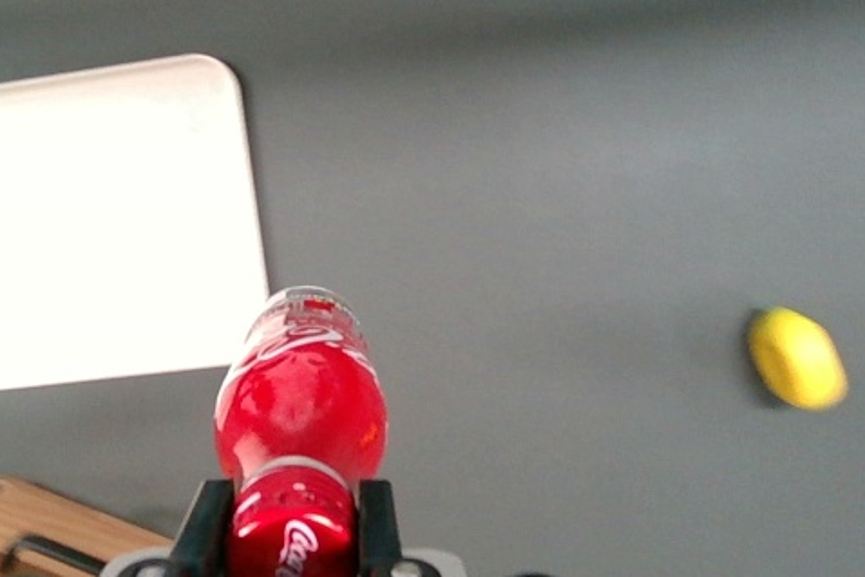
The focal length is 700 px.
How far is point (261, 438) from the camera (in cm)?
16.9
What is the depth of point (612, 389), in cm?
60.1
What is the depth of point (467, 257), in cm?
59.5
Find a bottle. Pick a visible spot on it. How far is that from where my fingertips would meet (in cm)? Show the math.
Where the fingertips would meet: at (286, 521), depth ~ 15.5 cm
Bottle: at (299, 411), depth ~ 17.2 cm
Ahead = object depth - fingertip depth = 17.2 - 15.5 = 1.7 cm
Right of the fingertips ~ 0.2 cm
Down from the fingertips ~ -2.1 cm
Total distance = sqrt(ahead**2 + right**2 + down**2) = sqrt(1.7**2 + 0.2**2 + (-2.1)**2) = 2.7 cm
